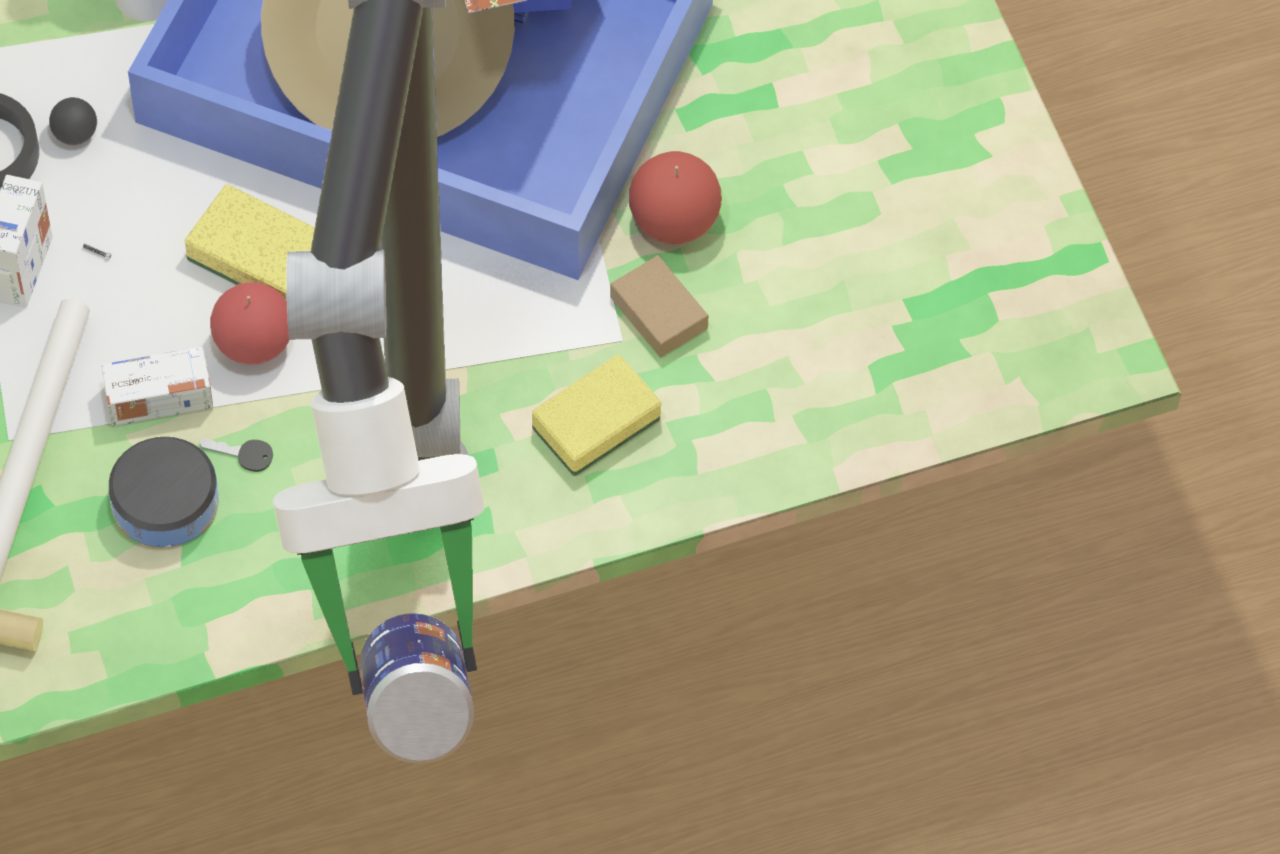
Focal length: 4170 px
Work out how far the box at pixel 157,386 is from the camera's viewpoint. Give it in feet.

10.9

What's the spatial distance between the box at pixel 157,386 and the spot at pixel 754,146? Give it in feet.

1.8

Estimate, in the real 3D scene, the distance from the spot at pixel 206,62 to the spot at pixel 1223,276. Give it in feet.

4.0

